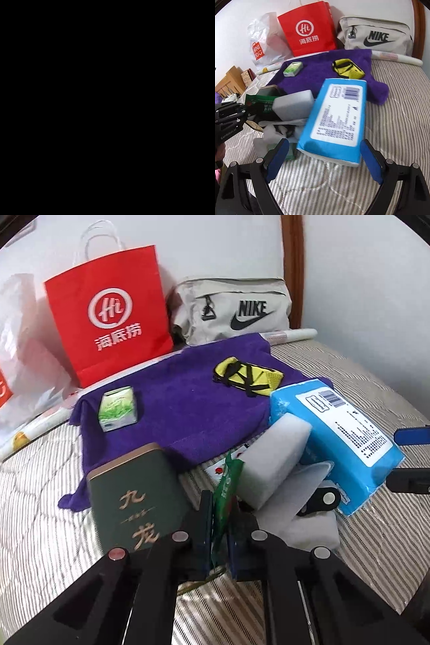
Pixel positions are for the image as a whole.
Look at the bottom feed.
Please compare the dark green tea tin seen at (136, 499) and the surface at (231, 415) and say which is nearer to the camera. the dark green tea tin seen at (136, 499)
How much depth separates the surface at (354, 535) from the surface at (366, 395)? [centimetres] 16.7 centimeters
what is distance between the green snack packet seen at (225, 495) and the dark green tea tin seen at (136, 499)
[centimetres] 7.6 centimeters
Distance of the green snack packet seen at (225, 495) from the lens? [centimetres] 9.7 centimeters
What is the true 3D distance from the surface at (231, 415) to the surface at (366, 395)? [centimetres] 28.6 centimeters
Is the surface at (165, 512) nearer the camera than the surface at (159, 435), or is it the reverse? the surface at (165, 512)
